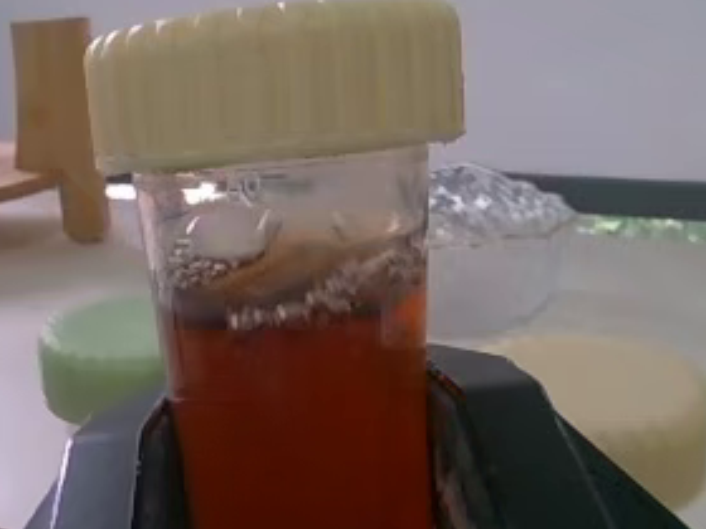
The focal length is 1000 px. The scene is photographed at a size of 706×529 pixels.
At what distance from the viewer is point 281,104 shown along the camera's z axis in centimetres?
7.7

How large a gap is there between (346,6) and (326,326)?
0.025 meters

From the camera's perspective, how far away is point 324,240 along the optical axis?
0.081 m

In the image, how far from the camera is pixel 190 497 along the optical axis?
0.086 meters

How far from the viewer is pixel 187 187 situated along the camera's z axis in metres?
0.080

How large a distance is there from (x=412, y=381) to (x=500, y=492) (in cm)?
1.6

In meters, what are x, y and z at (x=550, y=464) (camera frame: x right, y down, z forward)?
(0.014, 0.015, 0.076)

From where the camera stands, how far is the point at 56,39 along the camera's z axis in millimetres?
561

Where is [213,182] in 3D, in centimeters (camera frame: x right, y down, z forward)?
(-1.1, -0.6, 7.9)

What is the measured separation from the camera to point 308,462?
0.083m

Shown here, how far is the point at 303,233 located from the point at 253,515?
0.081 feet

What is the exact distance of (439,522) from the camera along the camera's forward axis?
3.57 inches

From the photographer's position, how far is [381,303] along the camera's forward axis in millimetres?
83

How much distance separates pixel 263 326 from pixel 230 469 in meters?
0.013

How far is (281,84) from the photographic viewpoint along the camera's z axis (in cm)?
7.7

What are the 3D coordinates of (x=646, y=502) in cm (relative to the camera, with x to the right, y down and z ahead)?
(2.1, 1.7, 7.4)
